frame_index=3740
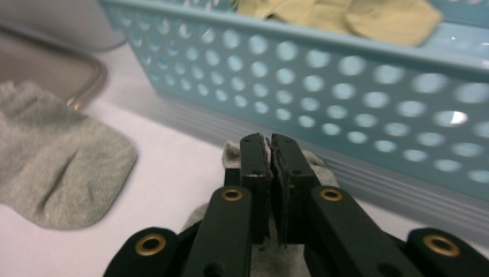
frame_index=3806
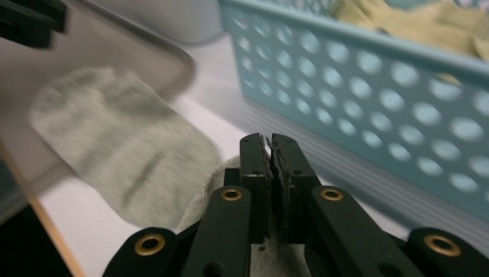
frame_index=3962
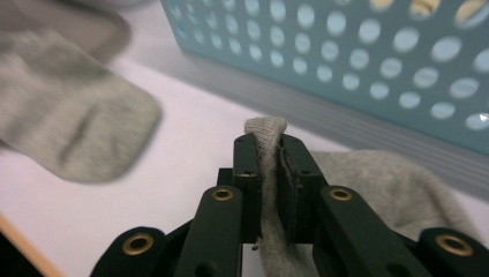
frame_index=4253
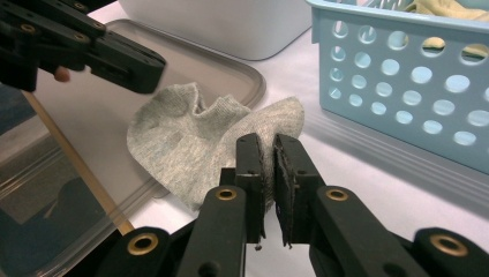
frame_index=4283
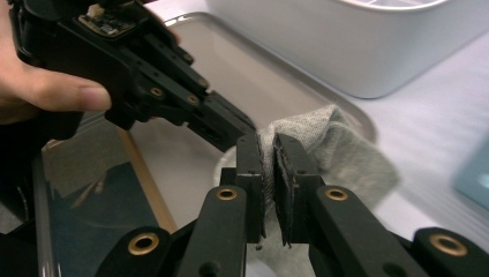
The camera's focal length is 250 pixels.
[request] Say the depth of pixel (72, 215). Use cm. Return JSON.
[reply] {"estimate_cm": 16.8}
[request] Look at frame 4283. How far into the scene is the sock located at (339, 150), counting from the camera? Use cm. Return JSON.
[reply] {"estimate_cm": 10.5}
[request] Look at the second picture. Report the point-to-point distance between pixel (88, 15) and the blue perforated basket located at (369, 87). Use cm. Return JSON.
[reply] {"estimate_cm": 35.5}
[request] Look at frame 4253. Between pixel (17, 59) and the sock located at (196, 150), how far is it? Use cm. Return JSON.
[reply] {"estimate_cm": 10.2}
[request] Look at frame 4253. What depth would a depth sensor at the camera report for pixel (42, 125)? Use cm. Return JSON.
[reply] {"estimate_cm": 24.7}
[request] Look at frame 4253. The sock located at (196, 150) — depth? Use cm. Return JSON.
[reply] {"estimate_cm": 16.1}
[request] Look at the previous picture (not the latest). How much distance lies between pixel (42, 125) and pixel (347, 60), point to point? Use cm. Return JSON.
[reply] {"estimate_cm": 28.1}
